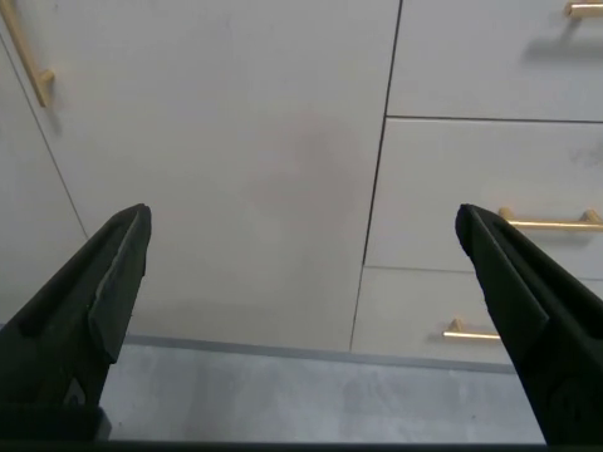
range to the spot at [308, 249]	526 mm
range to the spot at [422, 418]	698 mm
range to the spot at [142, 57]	381 mm
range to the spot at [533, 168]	438 mm
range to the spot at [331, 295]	581 mm
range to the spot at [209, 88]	397 mm
